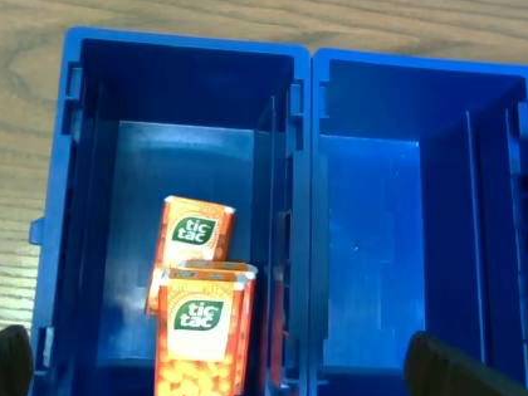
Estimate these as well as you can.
The sideways correction needed to align the end effector with the orange box at x=198, y=221 is 1.3 cm left.
Counting only the direction the gripper points, the orange box at x=198, y=221 is ahead of the jaw tips by 10.9 cm.
